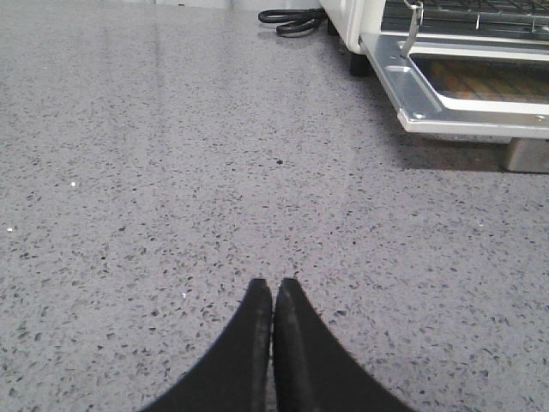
How much extra distance from the camera does the point at column 208, row 124 have compared with the point at column 528, row 336, in cm? Round it.
It's 13 centimeters farther away.
Between the point at column 262, row 339 and the point at column 12, row 270, how far is it, in cm? Round it.
Straight line: 15 centimeters.
What is the depth value of the point at column 202, row 103, in cm? Round it.
It's roughly 33 centimeters from the lens.
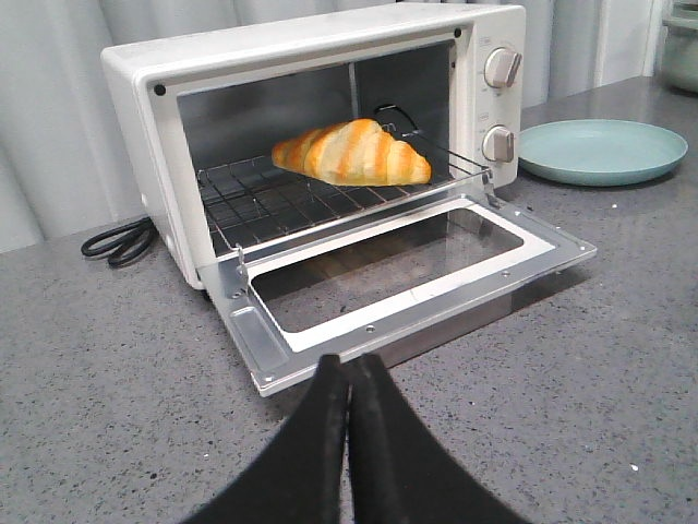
How much extra distance from the camera does the point at column 528, row 139 have compared with the point at column 221, row 448, in cm? Round it.
It's 39 centimeters farther away.
Between the point at column 528, row 139 and the point at column 638, row 212, how far is it, in cm? Round it.
Straight line: 21 centimeters.
What is the depth value of the point at column 478, row 135, in cm? Round it.
It's roughly 53 centimeters from the lens.
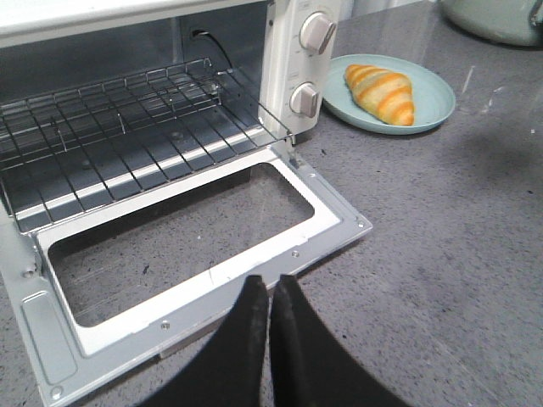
Between the point at column 201, row 175 and the point at column 437, row 288, how far is it, in cm? Round it.
Straight line: 25 centimeters.
What is the depth value of the point at column 310, row 37, in cm? Round it.
It's roughly 40 centimeters from the lens.
